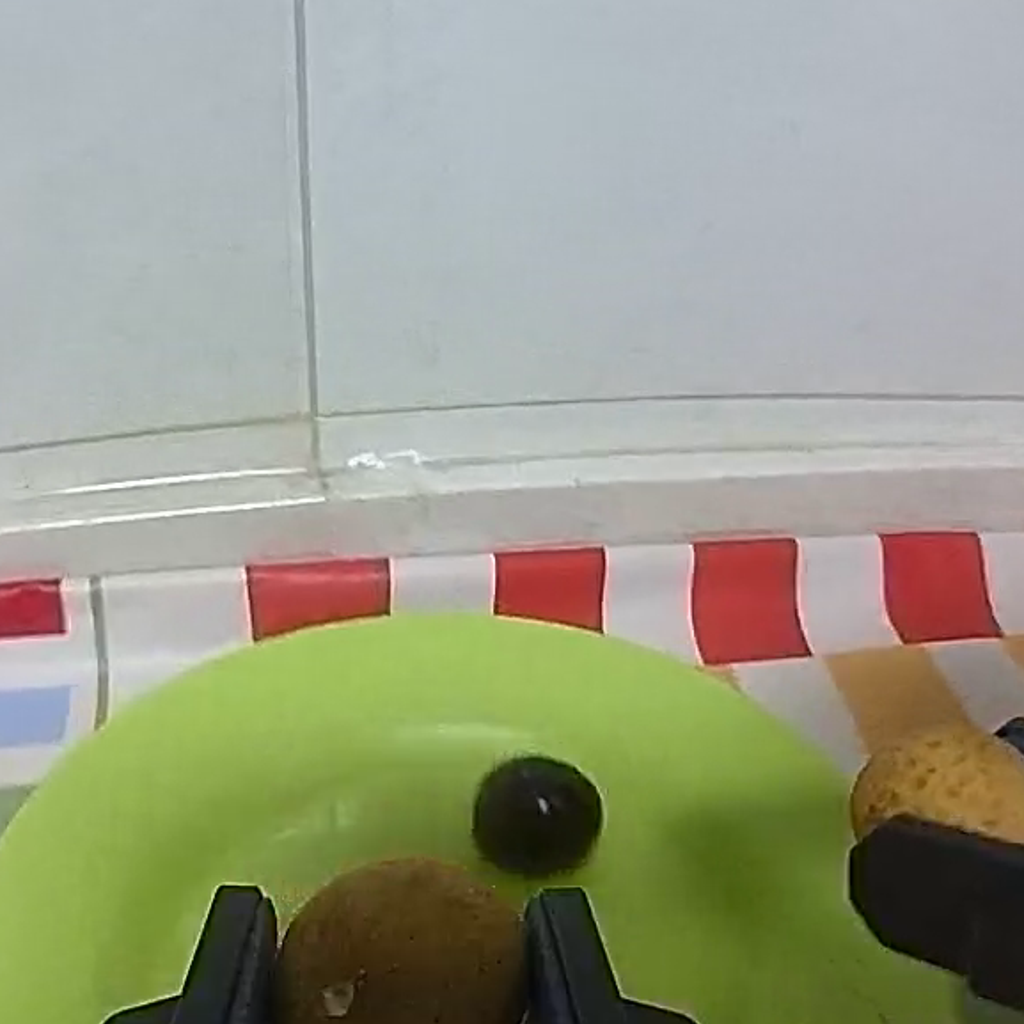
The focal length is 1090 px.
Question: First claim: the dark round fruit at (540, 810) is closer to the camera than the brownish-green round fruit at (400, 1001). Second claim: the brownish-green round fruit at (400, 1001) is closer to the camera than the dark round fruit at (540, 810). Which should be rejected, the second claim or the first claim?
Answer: the first claim

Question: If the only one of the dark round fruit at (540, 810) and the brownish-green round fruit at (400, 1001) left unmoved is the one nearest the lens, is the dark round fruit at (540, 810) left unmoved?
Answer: no

